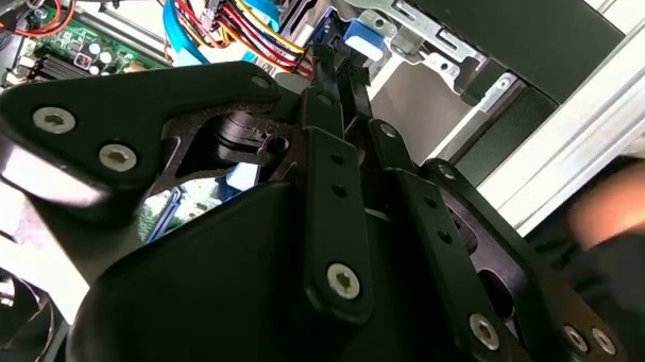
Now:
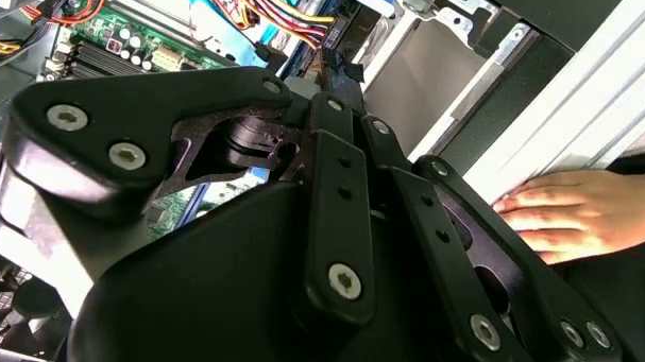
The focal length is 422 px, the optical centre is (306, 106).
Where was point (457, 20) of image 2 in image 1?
[444, 66]
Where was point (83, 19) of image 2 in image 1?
[50, 32]
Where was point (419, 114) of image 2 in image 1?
hidden
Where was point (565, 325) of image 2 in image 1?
on the gripper
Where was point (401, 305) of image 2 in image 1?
on the gripper
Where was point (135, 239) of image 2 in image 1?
on the gripper
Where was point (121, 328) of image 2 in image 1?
on the gripper
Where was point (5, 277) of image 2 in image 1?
out of view
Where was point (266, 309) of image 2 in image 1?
on the gripper
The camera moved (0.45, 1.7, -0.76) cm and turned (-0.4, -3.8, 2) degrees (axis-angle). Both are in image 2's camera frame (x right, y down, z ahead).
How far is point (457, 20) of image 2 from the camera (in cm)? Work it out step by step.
Same point in image 1: (444, 66)
Lens distortion: small
Without the rotation = (444, 66) rotated by (0.4, 3.8, -2) degrees = (474, 57)
Disparity in y = 57 − 20 = 37 px
Pixels from centre = 57 − 106 = -49 px
Depth = (focal length × move down − pixels from centre × move ahead) ÷ disparity = (422 × 1.7 − (-49) × (-0.76)) ÷ 37 = (717.4 − 37.24) ÷ 37 = 680.16 ÷ 37 = 18.4 cm
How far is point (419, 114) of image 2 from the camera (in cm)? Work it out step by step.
Same point in image 1: hidden, so can't triangulate
Estimated depth ≈ 26.2 cm
